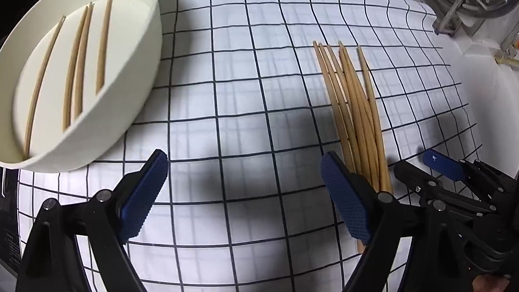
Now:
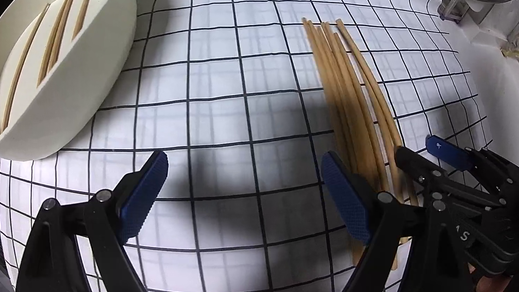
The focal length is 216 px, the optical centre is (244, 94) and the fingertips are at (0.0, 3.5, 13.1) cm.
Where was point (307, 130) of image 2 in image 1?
[318, 141]
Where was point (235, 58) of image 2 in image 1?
[255, 78]
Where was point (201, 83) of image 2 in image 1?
[227, 101]
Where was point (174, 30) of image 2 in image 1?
[198, 51]
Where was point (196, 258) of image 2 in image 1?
[229, 252]
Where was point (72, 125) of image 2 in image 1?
[109, 140]
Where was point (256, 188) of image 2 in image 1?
[278, 190]
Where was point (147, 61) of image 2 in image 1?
[175, 80]
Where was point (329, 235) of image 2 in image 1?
[337, 227]
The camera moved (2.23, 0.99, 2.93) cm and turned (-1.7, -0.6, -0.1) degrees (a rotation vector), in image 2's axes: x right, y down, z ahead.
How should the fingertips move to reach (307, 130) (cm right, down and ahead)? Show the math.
Match in image 1: (318, 141)
Lens distortion: too large to triangulate
Depth ≈ 16.3 cm
Right of the camera ≈ 4.9 cm
Down from the camera ≈ 2.8 cm
Offset = (right, down, depth) - fingertips = (4.9, 2.8, 16.3) - (0.0, 3.5, 13.1) = (4.9, -0.7, 3.2) cm
Is that point where the fingertips would close? no
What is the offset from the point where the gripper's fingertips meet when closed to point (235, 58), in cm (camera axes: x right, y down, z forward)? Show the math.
Match in image 1: (255, 78)
Lens distortion: small
Corrected for the turn = (255, 78) rotated by (1.7, 0.6, 0.1) degrees = (257, 72)
Parallax in x = 257 - 235 = 22 px
Pixels from centre = 257 - 244 = 13 px
Depth = (focal length * move right - pixels from centre * move ahead) / parallax = (216 * 2.23 - 13 * 2.93) / 22 = (481.68 - 38.09) / 22 = 443.59 / 22 = 20.2 cm
Right of the camera = (x - centre x) * depth / focal length = (235 - 244) * 20.2 / 216 = -0.8 cm
Down from the camera = (y - centre y) * depth / focal length = (58 - 94) * 20.2 / 216 = -3.4 cm
Offset = (right, down, depth) - fingertips = (-0.8, -3.4, 20.2) - (0.0, 3.5, 13.1) = (-0.8, -6.9, 7.1) cm
Is that point where the fingertips would close? no
